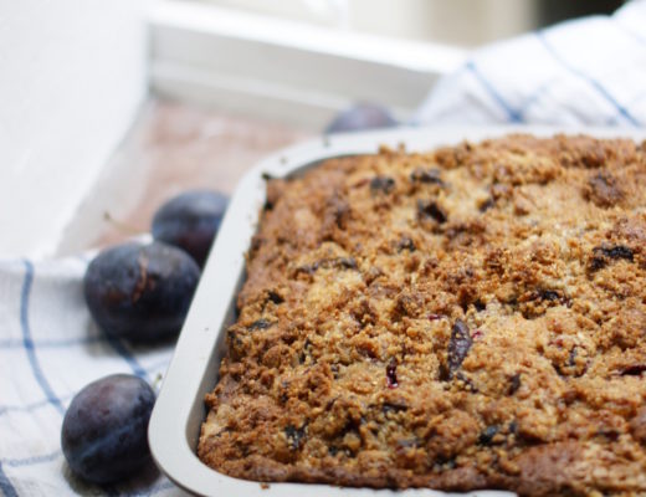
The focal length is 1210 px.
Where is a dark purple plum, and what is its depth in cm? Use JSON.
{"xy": [141, 290], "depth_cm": 48.9}
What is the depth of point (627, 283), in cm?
41.4
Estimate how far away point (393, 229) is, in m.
0.460
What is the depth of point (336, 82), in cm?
67.6
